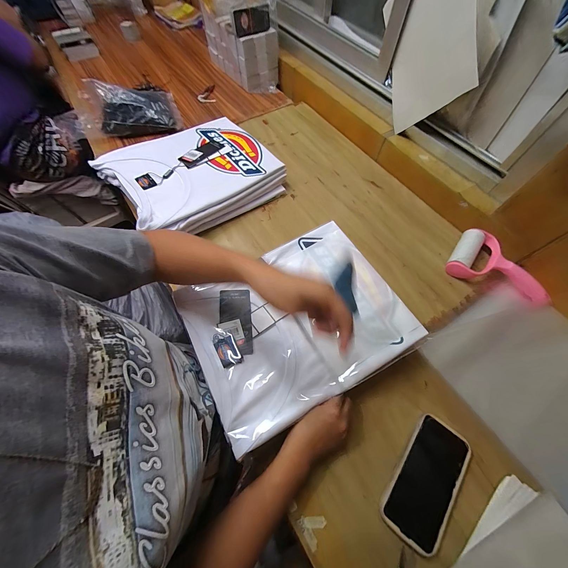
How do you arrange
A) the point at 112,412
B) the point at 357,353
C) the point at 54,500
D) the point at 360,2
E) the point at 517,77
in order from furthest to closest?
the point at 360,2, the point at 517,77, the point at 357,353, the point at 112,412, the point at 54,500

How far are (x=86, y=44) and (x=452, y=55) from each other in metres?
1.209

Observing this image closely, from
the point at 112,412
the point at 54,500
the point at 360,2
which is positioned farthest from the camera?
the point at 360,2

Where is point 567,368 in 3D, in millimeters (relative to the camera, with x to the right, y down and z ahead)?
(493, 147, 422)

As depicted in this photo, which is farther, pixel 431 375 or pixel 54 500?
pixel 431 375

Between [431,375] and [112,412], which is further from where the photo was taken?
[431,375]

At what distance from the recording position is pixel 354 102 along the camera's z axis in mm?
717

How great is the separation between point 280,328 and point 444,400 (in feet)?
0.970

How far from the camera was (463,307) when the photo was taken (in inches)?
18.69

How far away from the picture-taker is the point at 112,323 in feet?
0.716

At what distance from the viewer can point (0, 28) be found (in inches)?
26.50

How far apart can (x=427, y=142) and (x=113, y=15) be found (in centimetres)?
146.4

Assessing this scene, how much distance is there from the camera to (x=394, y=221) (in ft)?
1.878

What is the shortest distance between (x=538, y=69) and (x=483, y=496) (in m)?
0.663

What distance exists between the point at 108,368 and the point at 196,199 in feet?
1.291

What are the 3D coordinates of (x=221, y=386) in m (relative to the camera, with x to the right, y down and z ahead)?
(-0.087, 0.143, 0.339)

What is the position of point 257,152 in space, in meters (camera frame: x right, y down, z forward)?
(-0.065, -0.320, 0.589)

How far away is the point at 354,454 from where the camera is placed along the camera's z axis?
365 millimetres

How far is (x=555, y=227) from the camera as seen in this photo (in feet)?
1.385

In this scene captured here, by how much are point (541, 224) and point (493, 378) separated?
28.9 cm

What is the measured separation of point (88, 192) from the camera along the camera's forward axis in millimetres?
1037

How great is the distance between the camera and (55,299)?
0.620ft

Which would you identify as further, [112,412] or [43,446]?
[112,412]
